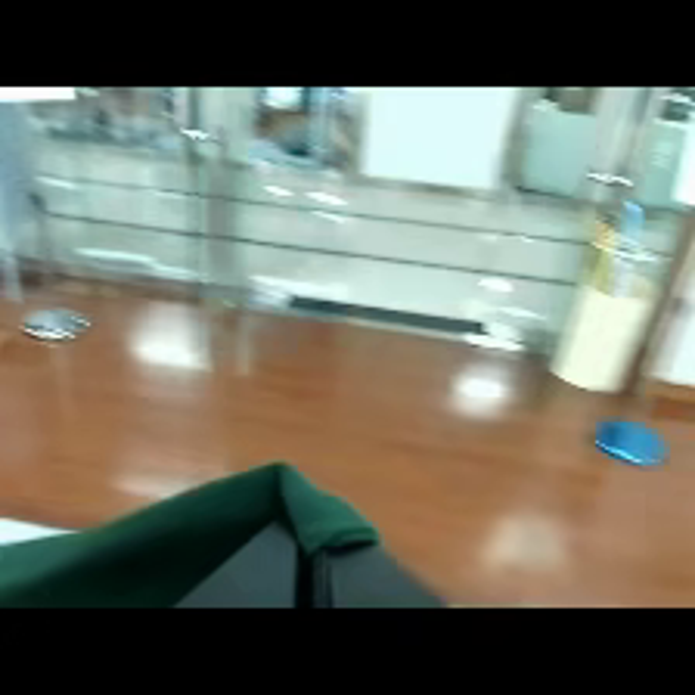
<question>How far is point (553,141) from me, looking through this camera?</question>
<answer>114.0 centimetres</answer>
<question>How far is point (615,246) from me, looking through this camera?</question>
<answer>112.7 centimetres</answer>
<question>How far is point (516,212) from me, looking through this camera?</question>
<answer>121.7 centimetres</answer>
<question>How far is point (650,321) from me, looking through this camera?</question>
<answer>116.8 centimetres</answer>
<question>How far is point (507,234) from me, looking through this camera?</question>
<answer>124.1 centimetres</answer>
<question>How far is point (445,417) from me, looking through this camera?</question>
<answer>109.8 centimetres</answer>
